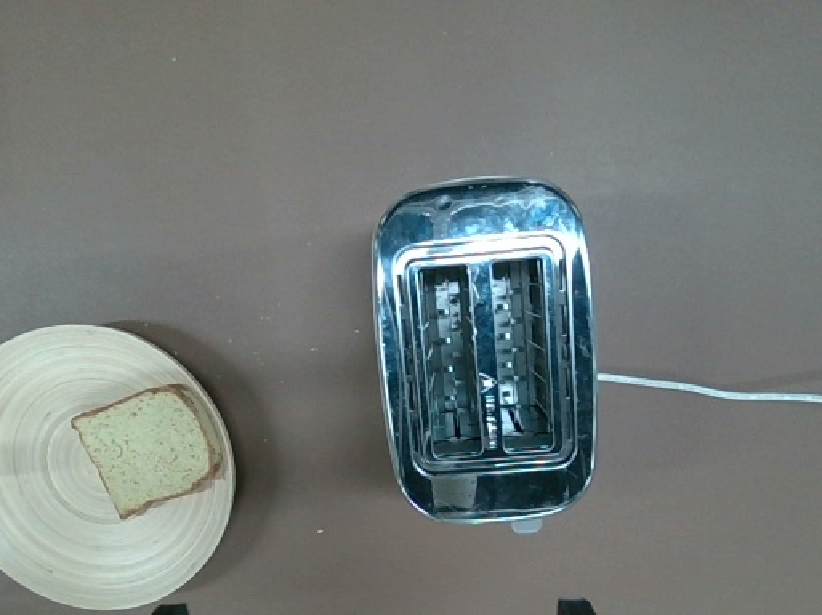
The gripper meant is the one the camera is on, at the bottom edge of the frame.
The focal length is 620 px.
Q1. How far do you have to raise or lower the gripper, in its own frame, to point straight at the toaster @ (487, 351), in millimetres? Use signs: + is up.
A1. 52

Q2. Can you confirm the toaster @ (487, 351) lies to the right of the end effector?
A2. Yep

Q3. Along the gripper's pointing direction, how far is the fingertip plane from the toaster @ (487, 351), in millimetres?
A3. 290

